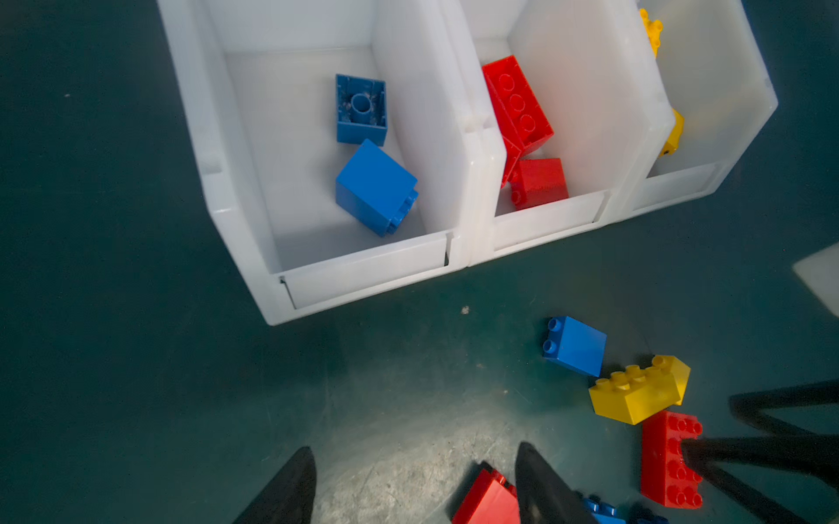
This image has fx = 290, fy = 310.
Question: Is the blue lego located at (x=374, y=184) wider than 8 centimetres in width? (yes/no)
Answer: No

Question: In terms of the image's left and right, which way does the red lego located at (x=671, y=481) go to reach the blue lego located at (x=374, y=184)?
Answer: Left

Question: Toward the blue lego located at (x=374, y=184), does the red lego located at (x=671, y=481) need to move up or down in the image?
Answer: Up

